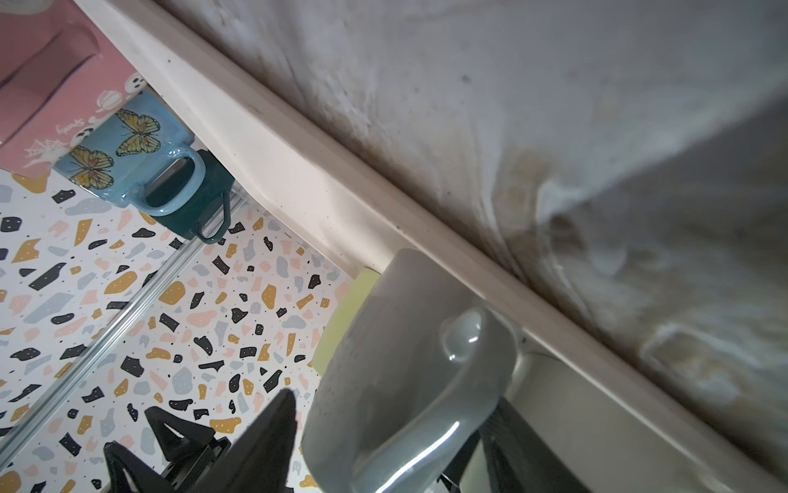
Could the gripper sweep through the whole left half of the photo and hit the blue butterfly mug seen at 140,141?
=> yes
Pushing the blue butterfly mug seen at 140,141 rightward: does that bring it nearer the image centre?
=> yes
